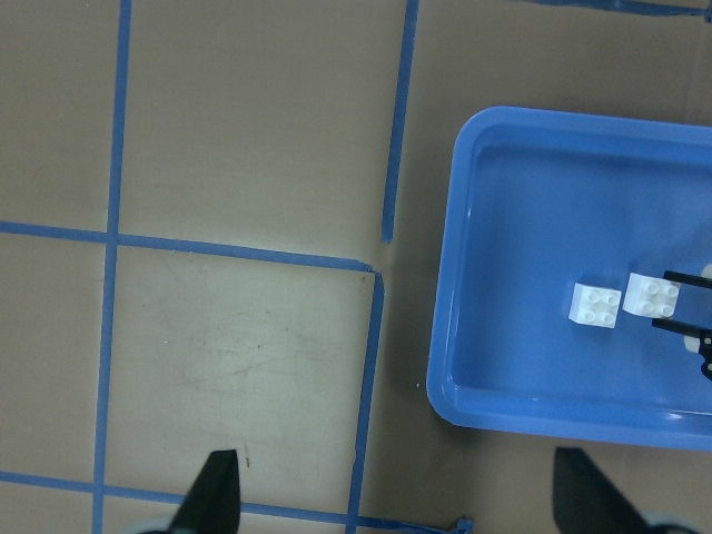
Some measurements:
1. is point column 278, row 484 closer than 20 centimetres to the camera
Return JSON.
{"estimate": false}
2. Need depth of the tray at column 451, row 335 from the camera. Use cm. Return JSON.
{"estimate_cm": 46.0}
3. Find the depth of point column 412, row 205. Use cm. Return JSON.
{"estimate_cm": 45.1}
